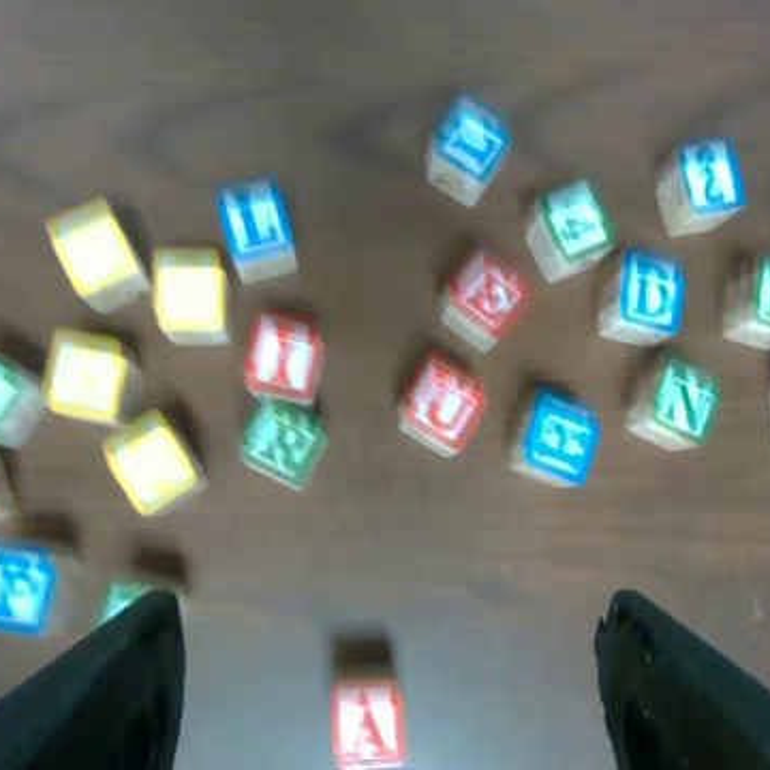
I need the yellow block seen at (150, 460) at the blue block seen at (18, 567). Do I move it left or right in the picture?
left

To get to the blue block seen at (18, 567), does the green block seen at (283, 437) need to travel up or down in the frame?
down

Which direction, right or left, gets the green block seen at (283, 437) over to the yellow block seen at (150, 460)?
left

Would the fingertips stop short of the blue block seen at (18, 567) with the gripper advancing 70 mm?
yep

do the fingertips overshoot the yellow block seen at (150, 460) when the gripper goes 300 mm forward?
yep

